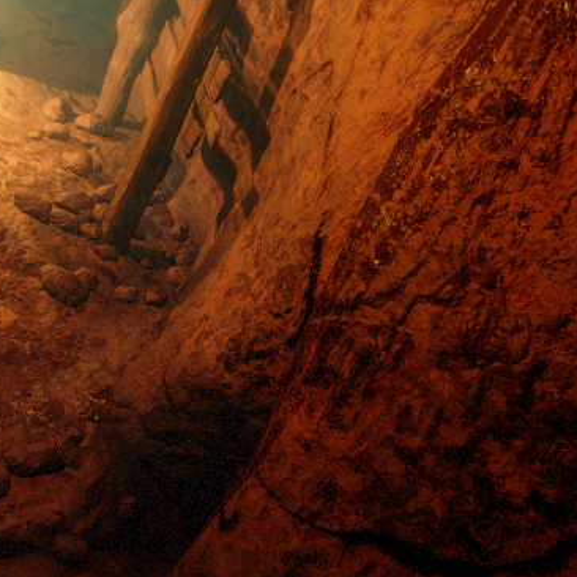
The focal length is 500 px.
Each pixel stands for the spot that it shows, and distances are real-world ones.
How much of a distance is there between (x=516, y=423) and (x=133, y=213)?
3.80 meters

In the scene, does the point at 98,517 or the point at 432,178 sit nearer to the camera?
the point at 432,178

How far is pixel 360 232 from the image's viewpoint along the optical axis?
226cm

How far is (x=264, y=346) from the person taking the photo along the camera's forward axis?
9.07 ft

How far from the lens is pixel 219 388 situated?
9.70 ft

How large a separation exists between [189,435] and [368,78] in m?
2.31

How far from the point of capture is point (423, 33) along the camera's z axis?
2.36 m

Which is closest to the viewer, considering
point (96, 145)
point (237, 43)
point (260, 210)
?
point (260, 210)

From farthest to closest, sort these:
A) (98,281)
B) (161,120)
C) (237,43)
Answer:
(237,43), (98,281), (161,120)

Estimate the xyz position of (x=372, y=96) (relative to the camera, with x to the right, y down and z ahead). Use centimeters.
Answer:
(43, -98, 266)

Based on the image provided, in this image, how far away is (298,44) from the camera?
3974 mm

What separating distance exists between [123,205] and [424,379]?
347 centimetres

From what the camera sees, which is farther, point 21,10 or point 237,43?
point 21,10

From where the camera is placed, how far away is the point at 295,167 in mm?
3340

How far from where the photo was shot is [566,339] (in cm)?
147

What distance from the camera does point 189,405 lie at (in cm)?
304

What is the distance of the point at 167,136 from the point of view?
416cm

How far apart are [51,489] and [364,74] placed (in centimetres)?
294

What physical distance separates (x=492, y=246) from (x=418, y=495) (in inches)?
35.1

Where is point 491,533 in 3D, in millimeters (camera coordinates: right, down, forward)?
(626, 763, 1540)

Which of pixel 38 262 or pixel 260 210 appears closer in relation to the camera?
pixel 260 210

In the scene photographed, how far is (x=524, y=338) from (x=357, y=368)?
2.11 feet

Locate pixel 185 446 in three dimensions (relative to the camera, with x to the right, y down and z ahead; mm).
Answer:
(-656, 1006, 3123)
